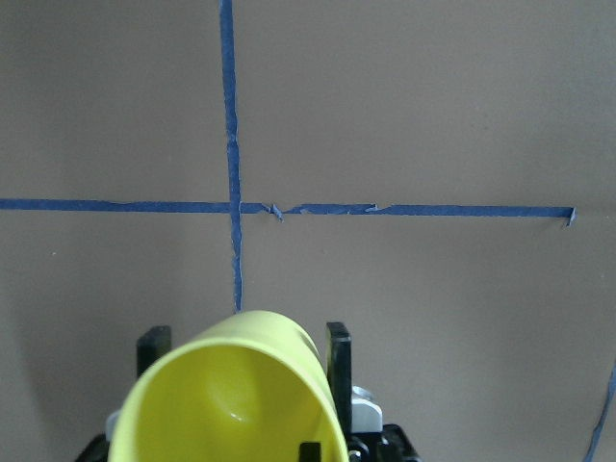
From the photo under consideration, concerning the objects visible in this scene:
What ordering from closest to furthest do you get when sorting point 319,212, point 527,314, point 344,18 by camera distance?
point 344,18
point 319,212
point 527,314

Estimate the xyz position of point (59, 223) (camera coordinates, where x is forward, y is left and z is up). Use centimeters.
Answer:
(39.3, 22.1, 0.5)

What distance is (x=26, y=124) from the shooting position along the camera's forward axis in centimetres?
36.3

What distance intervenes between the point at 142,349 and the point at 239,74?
0.258 meters

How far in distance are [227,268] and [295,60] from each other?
192 millimetres

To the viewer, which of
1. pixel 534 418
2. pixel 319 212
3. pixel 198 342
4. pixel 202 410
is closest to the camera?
pixel 198 342

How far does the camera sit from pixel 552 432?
19.42 inches

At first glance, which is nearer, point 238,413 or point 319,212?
point 238,413

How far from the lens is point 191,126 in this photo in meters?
0.368

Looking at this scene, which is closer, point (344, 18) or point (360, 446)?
point (360, 446)

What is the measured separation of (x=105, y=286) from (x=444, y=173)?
32.5 centimetres

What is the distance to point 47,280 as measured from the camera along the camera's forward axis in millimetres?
411

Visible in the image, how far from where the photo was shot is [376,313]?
17.08 inches

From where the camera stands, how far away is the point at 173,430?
16.0cm

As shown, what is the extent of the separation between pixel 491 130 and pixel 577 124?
0.241 feet

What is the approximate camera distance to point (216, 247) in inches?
15.96

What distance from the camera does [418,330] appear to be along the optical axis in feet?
1.451

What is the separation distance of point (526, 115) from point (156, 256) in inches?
13.57

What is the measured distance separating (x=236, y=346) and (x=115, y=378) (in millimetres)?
337

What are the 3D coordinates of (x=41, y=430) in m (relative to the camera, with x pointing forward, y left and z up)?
(0.468, 0.283, -0.213)

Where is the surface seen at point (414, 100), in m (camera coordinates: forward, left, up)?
(0.367, -0.087, 0.106)

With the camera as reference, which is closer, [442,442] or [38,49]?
[38,49]

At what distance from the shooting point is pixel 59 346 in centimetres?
43.5
